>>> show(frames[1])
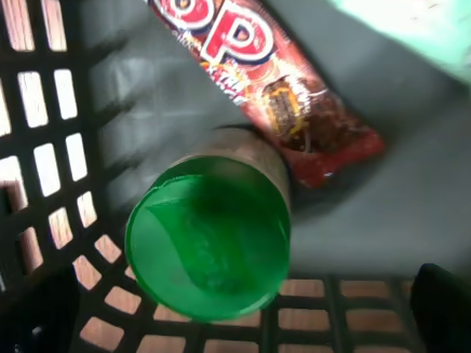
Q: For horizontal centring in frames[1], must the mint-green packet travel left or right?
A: left
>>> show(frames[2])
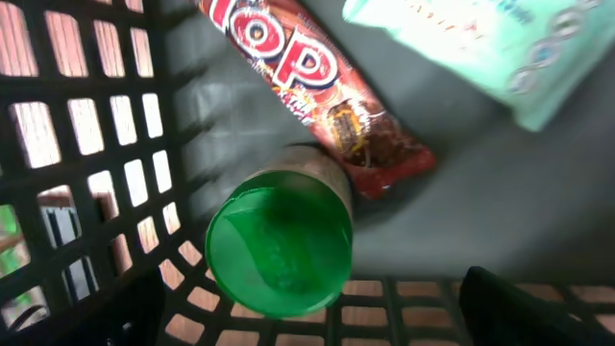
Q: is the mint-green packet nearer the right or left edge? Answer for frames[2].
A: right
